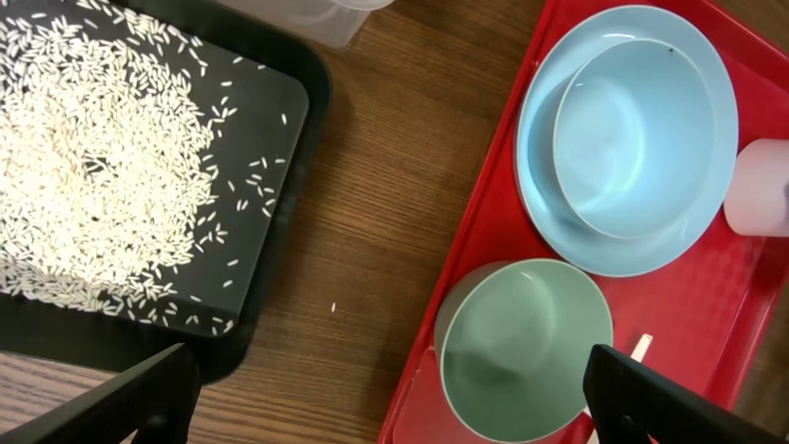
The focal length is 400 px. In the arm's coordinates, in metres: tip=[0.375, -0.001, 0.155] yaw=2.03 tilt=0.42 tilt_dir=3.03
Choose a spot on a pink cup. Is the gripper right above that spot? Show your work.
Pink cup: at (757, 197)
Going straight down, the gripper lands at: (331, 249)
Offset right in the picture ≈ 0.307 m
Offset up in the picture ≈ 0.037 m
Picture right, in the arm's axes = (cos(yaw), sin(yaw)) = (cos(2.03), sin(2.03)) = (-0.443, 0.896)
Picture up, in the arm's axes = (-sin(yaw), cos(yaw)) = (-0.896, -0.443)
Move = offset right · picture right + offset up · picture up = 0.307 · (-0.443, 0.896) + 0.037 · (-0.896, -0.443) = (-0.169, 0.259) m
Goal = tip + move = (0.375, -0.001) + (-0.169, 0.259) = (0.206, 0.258) m
Distance to move = √((-0.169)² + 0.259²) = 0.309 m
Lined up (within 0.02 m)? 0.309 ≥ 0.02, so no
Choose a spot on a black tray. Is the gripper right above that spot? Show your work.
Black tray: at (100, 341)
Going straight down, the gripper lands at: (331, 249)
Offset right in the picture ≈ -0.125 m
Offset up in the picture ≈ -0.043 m
Picture right, in the arm's axes = (cos(yaw), sin(yaw)) = (cos(2.03), sin(2.03)) = (-0.443, 0.896)
Picture up, in the arm's axes = (-sin(yaw), cos(yaw)) = (-0.896, -0.443)
Move = offset right · picture right + offset up · picture up = -0.125 · (-0.443, 0.896) + (-0.043) · (-0.896, -0.443) = (0.094, -0.093) m
Goal = tip + move = (0.375, -0.001) + (0.094, -0.093) = (0.469, -0.094) m
Distance to move = √(0.094² + (-0.093)²) = 0.132 m
Lined up (within 0.02 m)? 0.132 ≥ 0.02, so no
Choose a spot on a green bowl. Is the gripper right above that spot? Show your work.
Green bowl: at (524, 315)
Going straight down, the gripper lands at: (331, 249)
Offset right in the picture ≈ 0.138 m
Offset up in the picture ≈ -0.052 m
Picture right, in the arm's axes = (cos(yaw), sin(yaw)) = (cos(2.03), sin(2.03)) = (-0.443, 0.896)
Picture up, in the arm's axes = (-sin(yaw), cos(yaw)) = (-0.896, -0.443)
Move = offset right · picture right + offset up · picture up = 0.138 · (-0.443, 0.896) + (-0.052) · (-0.896, -0.443) = (-0.015, 0.147) m
Goal = tip + move = (0.375, -0.001) + (-0.015, 0.147) = (0.360, 0.146) m
Distance to move = √((-0.015)² + 0.147²) = 0.148 m
Lined up (within 0.02 m)? 0.148 ≥ 0.02, so no
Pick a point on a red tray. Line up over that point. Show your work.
Red tray: at (703, 301)
Going straight down, the gripper lands at: (331, 249)
Offset right in the picture ≈ 0.313 m
Offset up in the picture ≈ -0.053 m
Picture right, in the arm's axes = (cos(yaw), sin(yaw)) = (cos(2.03), sin(2.03)) = (-0.443, 0.896)
Picture up, in the arm's axes = (-sin(yaw), cos(yaw)) = (-0.896, -0.443)
Move = offset right · picture right + offset up · picture up = 0.313 · (-0.443, 0.896) + (-0.053) · (-0.896, -0.443) = (-0.091, 0.304) m
Goal = tip + move = (0.375, -0.001) + (-0.091, 0.304) = (0.284, 0.303) m
Distance to move = √((-0.091)² + 0.304²) = 0.317 m
Already lined up (within 0.02 m)? 0.317 ≥ 0.02, so no
